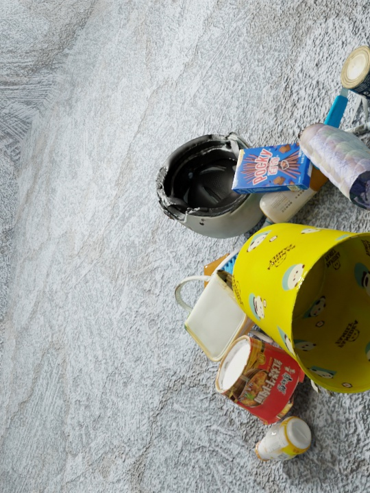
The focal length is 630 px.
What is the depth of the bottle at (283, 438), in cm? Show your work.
Edge pixels: (256, 454), (309, 428)
True size ≈ 10.1 cm
Apparent size = √((309 - 256)² + (454 - 428)²) = 59 px
Depth = focal length × true size / apparent size = 630 × 10.1 / 59 = 107.8 cm
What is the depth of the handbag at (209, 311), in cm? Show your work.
Edge pixels: (185, 278), (223, 357)
True size ≈ 17.6 cm
Apparent size = √((223 - 185)² + (357 - 278)²) = 88 px
Depth = focal length × true size / apparent size = 630 × 17.6 / 88 = 126.0 cm
